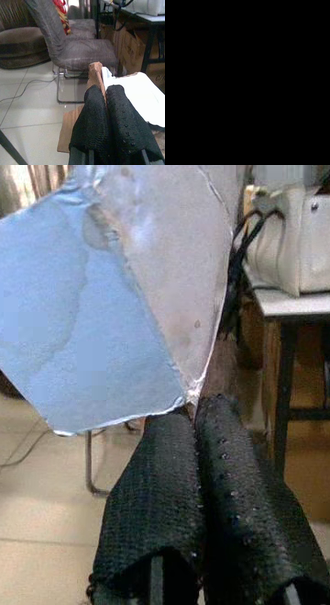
**Question:** How far away does pixel column 88, row 101 sit from the point where this was shot? No need to be exact. Don't use digits.
**Answer:** Eight centimetres

**Question:** Of pixel column 143, row 104 and pixel column 30, row 142, which sits deeper in the scene?
**Answer:** Pixel column 30, row 142

**Question:** Say the depth of pixel column 90, row 77. No need to be exact. Don't use digits.
**Answer:** Twelve centimetres

**Question:** Figure out the depth difference between pixel column 54, row 14 and the closer pixel column 48, row 24
No need to be exact. Don't use digits.
**Answer:** Eighteen centimetres

**Question:** How far into the scene is pixel column 115, row 106, counting from the camera? No need to be exact. Don't use digits.
**Answer:** Seven centimetres

